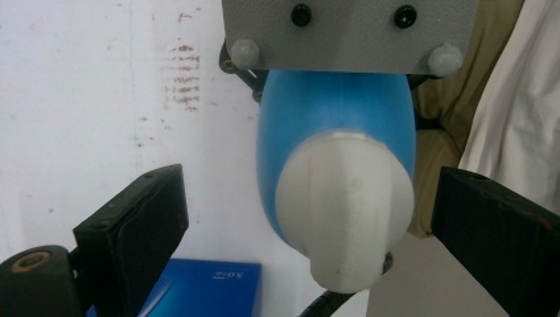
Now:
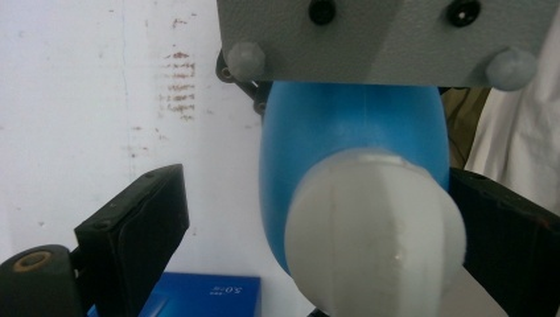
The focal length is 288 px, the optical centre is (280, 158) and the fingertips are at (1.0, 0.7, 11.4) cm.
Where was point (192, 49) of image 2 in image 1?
[196, 42]
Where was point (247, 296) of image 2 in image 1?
[248, 281]
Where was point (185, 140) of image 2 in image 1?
[190, 130]
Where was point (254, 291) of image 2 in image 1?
[255, 277]
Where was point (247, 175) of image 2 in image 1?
[249, 164]
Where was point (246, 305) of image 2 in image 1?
[247, 289]
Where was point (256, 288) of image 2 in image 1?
[257, 274]
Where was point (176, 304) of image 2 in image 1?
[180, 288]
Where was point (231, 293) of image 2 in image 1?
[233, 278]
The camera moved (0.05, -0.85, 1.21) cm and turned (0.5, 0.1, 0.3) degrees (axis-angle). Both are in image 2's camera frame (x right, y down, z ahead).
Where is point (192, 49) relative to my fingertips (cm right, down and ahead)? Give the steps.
In image 1: (196, 42)
Lens distortion: small
Without the rotation = (196, 42) rotated by (-0.5, -0.1, -0.3) degrees = (195, 45)
Parallax in y = 45 - 49 = -4 px, too small to triangulate
Depth ≈ 30.3 cm
Right of the camera = (x - centre x) * depth / focal length = (192 - 280) * 30.3 / 288 = -9.3 cm
Down from the camera = (y - centre y) * depth / focal length = (49 - 158) * 30.3 / 288 = -11.5 cm
From the fingertips = (right, down, depth) - fingertips = (-9.3, -11.5, 30.3) - (1.0, 0.7, 11.4) = (-10.3, -12.2, 18.9) cm
Between the fingers? no
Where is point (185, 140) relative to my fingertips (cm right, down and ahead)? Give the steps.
In image 1: (190, 130)
Lens distortion: small
Without the rotation = (190, 130) rotated by (-0.5, -0.1, -0.3) degrees = (189, 133)
Parallax in y = 133 - 140 = -7 px, too small to triangulate
Depth ≈ 32.1 cm
Right of the camera = (x - centre x) * depth / focal length = (185 - 280) * 32.1 / 288 = -10.6 cm
Down from the camera = (y - centre y) * depth / focal length = (140 - 158) * 32.1 / 288 = -2.0 cm
From the fingertips = (right, down, depth) - fingertips = (-10.6, -2.0, 32.1) - (1.0, 0.7, 11.4) = (-11.6, -2.7, 20.7) cm
Between the fingers? no
